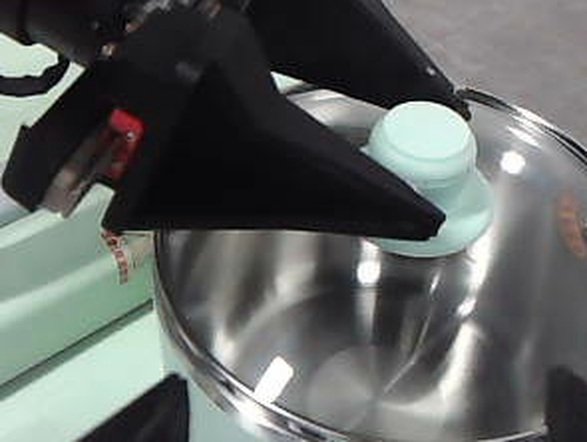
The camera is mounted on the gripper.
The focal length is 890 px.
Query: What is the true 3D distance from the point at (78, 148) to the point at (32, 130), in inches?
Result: 0.4
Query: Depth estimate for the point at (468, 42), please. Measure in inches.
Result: 24.3
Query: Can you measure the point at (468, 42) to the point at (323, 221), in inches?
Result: 16.7
